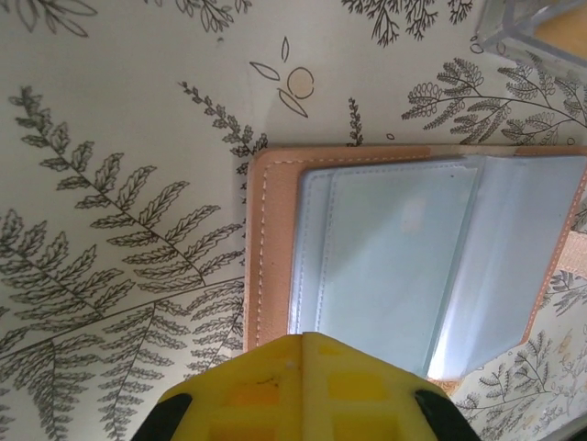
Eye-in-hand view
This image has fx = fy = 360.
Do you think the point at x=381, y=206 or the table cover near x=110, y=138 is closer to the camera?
The table cover near x=110, y=138
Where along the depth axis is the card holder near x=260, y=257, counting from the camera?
Approximately 9.4 cm
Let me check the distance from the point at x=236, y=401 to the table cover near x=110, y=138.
Approximately 5.9 cm
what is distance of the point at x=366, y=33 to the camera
Approximately 9.0 cm
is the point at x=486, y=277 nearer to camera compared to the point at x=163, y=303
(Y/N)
N
